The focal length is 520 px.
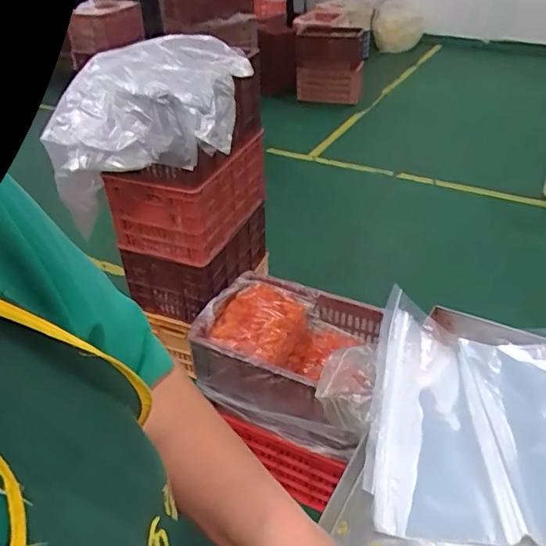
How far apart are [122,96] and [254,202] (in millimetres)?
558

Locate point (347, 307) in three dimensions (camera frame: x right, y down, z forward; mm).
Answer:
(187, 87, 1304)

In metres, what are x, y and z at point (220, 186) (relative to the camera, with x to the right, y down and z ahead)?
(-0.149, -0.247, 1.484)

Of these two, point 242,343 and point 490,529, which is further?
point 242,343

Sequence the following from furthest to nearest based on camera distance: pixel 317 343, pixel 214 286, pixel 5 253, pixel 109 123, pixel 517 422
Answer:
pixel 214 286
pixel 317 343
pixel 109 123
pixel 517 422
pixel 5 253

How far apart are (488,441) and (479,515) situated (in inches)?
3.48

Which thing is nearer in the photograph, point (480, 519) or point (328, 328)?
point (480, 519)

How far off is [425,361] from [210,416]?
0.337m

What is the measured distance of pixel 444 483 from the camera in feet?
1.773

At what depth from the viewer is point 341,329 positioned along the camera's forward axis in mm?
1338

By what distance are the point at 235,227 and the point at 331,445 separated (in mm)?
719

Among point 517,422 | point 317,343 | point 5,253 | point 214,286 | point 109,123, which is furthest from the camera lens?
point 214,286

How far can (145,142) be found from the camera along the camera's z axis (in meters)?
1.179

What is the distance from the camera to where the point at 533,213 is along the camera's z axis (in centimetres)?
265.5

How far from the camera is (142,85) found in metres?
1.128

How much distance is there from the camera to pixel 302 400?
1116 mm

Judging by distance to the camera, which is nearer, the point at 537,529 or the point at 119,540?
the point at 119,540

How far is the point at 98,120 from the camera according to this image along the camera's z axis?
114.1 cm

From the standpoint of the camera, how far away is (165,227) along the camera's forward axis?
138.2cm

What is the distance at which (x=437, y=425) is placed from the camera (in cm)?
58.7

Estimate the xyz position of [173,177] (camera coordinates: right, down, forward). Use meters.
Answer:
(-0.248, -0.239, 1.295)

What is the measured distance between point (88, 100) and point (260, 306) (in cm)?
61.3

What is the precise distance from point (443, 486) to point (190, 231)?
981mm
